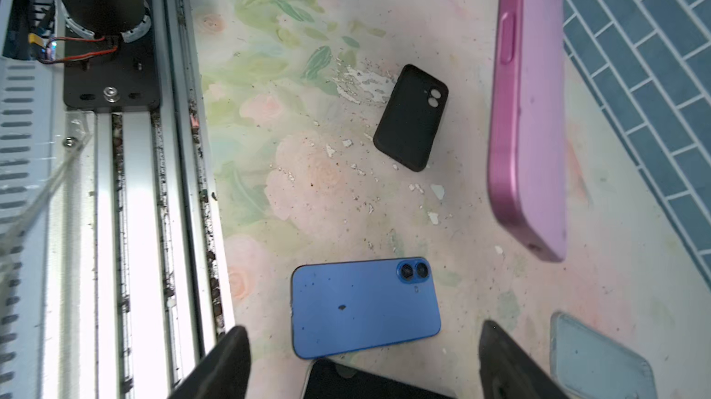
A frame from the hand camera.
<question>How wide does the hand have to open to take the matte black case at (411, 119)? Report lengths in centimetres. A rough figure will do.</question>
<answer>8</answer>
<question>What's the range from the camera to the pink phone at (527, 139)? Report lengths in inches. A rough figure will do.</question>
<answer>3</answer>
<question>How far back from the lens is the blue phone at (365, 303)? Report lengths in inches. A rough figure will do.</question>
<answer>12</answer>
